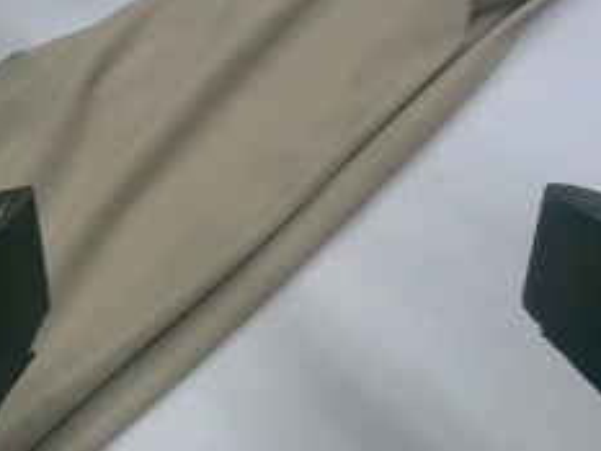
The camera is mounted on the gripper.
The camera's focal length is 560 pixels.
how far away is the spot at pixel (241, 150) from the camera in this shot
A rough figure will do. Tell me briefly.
It's roughly 212 mm from the lens.

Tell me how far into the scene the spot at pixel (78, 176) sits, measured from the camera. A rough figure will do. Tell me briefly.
Approximately 210 mm.

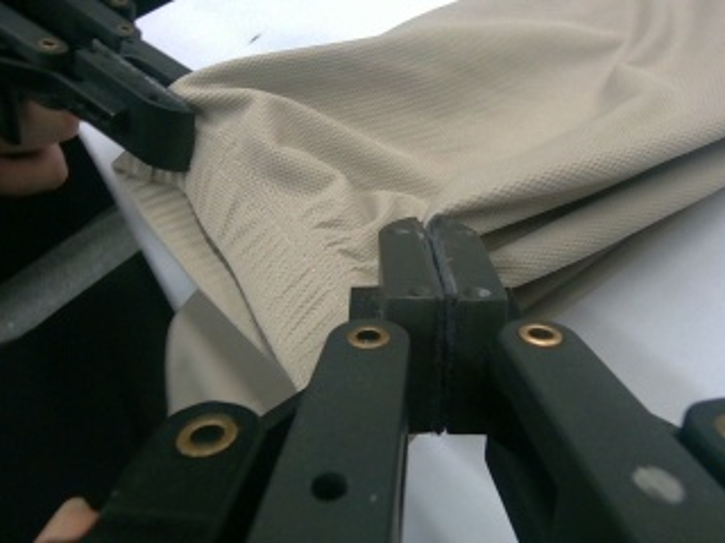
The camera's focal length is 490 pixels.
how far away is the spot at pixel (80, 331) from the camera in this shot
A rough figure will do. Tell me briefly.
It's roughly 336 mm from the lens.

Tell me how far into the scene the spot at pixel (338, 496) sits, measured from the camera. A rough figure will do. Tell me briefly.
Approximately 52 mm.

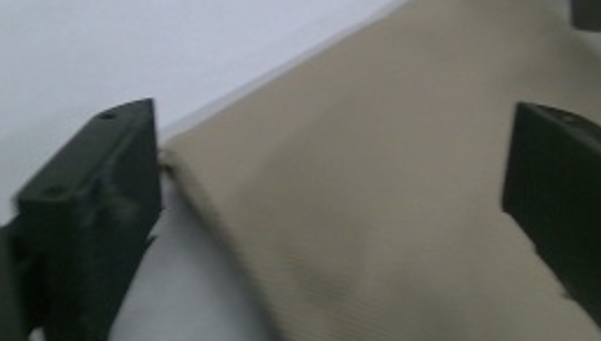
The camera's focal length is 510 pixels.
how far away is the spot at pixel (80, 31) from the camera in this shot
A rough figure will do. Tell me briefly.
It's roughly 140 mm from the lens.

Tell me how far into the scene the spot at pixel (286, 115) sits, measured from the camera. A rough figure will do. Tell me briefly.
Approximately 136 mm.

